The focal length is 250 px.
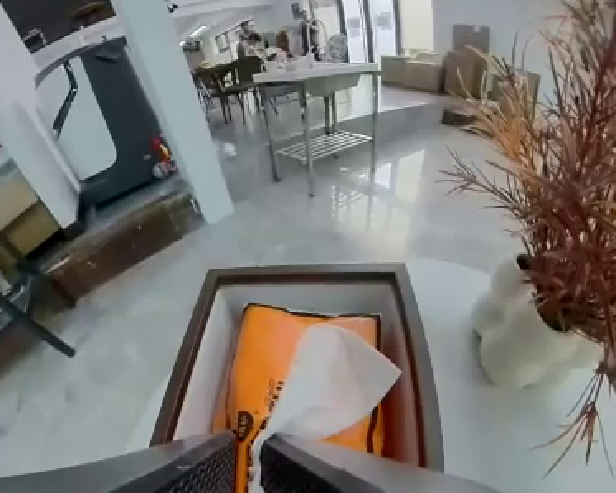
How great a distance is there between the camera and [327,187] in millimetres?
1910

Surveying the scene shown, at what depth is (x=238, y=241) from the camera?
4.827 ft

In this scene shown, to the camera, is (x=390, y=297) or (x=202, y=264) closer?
(x=390, y=297)

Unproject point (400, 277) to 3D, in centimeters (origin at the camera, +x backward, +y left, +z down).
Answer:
(-14.4, -5.3, 1.6)

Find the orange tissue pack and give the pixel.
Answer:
(296, 350)

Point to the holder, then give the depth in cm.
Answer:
[184, 366], 10.6 cm

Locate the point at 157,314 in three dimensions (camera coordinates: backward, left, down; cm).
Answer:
(-107.1, 75.5, 31.8)

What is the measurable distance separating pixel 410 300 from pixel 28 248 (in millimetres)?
1981

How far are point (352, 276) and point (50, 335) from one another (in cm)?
142.2

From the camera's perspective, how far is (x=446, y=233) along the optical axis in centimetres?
148.4

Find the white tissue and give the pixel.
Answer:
[337,373]

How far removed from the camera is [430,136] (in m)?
2.858

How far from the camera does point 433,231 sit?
1499 millimetres

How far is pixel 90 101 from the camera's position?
1.153m

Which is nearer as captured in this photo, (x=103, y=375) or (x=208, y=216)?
(x=103, y=375)

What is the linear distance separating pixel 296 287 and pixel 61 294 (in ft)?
5.804

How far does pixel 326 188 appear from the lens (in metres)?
1.893

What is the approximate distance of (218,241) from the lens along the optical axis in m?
1.484

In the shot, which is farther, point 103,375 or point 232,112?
point 232,112

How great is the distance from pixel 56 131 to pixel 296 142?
1722 mm
